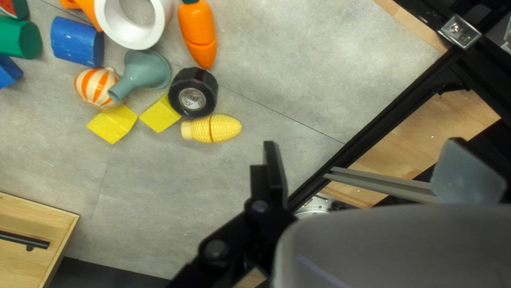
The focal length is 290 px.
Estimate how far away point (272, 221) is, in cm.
9.8
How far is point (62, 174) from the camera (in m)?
0.480
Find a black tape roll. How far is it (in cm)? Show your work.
Pixel: (194, 86)
Endpoints: (171, 85), (216, 100)
Size in pixels = sqrt((216 - 171)**2 + (100 - 85)**2) = 47 px
Physical size ~ 5.3 cm
Distance = focal length * physical size / size in pixels = 290 * 5.3 / 47 = 32.7 cm
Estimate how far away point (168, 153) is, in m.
0.439
